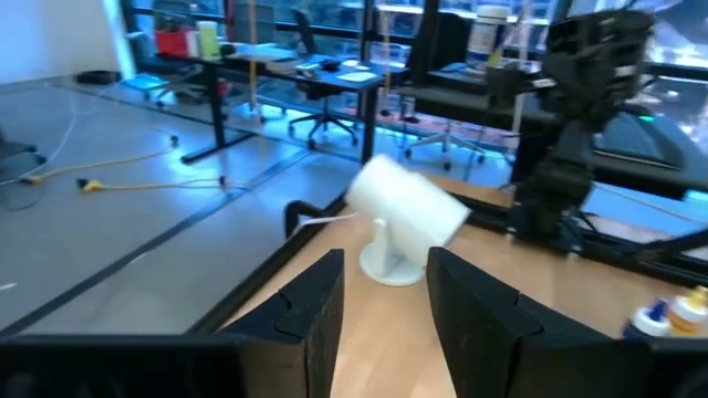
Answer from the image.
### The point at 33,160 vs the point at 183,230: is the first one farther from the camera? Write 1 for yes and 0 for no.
1

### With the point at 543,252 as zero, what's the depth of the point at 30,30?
approx. 2.89 m

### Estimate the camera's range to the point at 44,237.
approx. 1.96 m

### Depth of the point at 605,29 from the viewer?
approx. 0.42 m

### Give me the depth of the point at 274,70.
approx. 2.15 m

